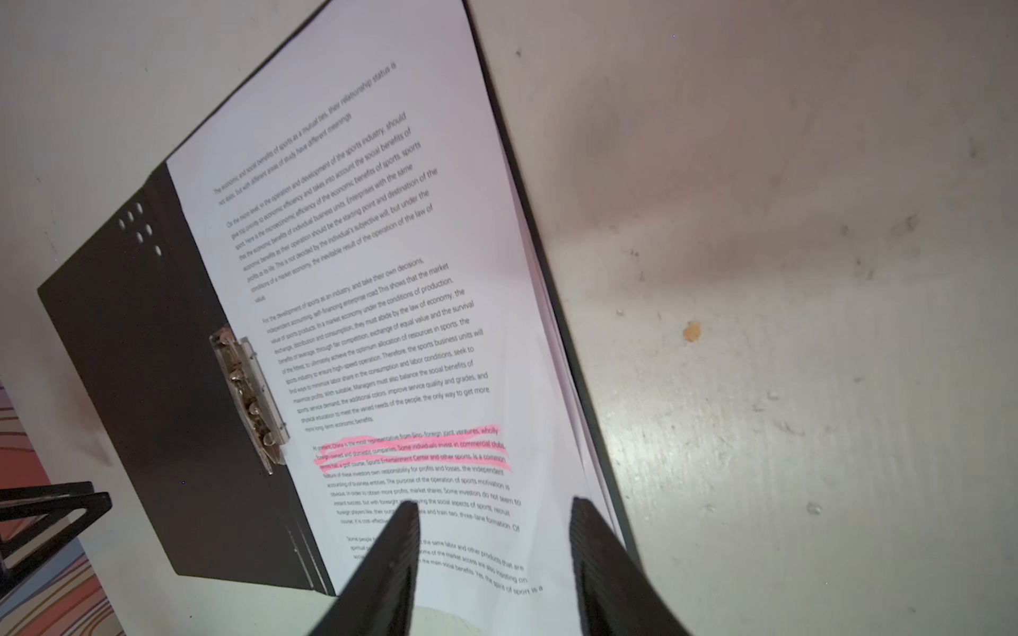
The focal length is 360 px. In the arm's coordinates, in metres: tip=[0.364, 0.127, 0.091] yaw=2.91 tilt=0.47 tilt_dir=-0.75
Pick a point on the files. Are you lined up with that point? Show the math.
Files: at (386, 248)
Where the gripper would land: (558, 393)
Offset right in the picture ≈ -0.089 m
Offset up in the picture ≈ 0.059 m
Picture right, in the arm's axes = (cos(yaw), sin(yaw)) = (cos(2.91), sin(2.91)) = (-0.973, 0.230)
Picture up, in the arm's axes = (-sin(yaw), cos(yaw)) = (-0.230, -0.973)
Move = offset right × picture right + offset up × picture up = -0.089 × (-0.973, 0.230) + 0.059 × (-0.230, -0.973) = (0.073, -0.078) m
Goal = tip + move = (0.364, 0.127) + (0.073, -0.078) = (0.437, 0.049) m
Distance to move = √(0.073² + (-0.078)²) = 0.107 m
Lined up (within 0.02 m)? 0.107 ≥ 0.02, so no
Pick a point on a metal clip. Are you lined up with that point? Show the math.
Metal clip: at (251, 396)
Where the gripper would land: (558, 393)
Offset right in the picture ≈ -0.216 m
Offset up in the picture ≈ -0.040 m
Picture right, in the arm's axes = (cos(yaw), sin(yaw)) = (cos(2.91), sin(2.91)) = (-0.973, 0.230)
Picture up, in the arm's axes = (-sin(yaw), cos(yaw)) = (-0.230, -0.973)
Move = offset right × picture right + offset up × picture up = -0.216 × (-0.973, 0.230) + (-0.040) × (-0.230, -0.973) = (0.219, -0.011) m
Goal = tip + move = (0.364, 0.127) + (0.219, -0.011) = (0.583, 0.116) m
Distance to move = √(0.219² + (-0.011)²) = 0.219 m
Lined up (within 0.02 m)? 0.219 ≥ 0.02, so no
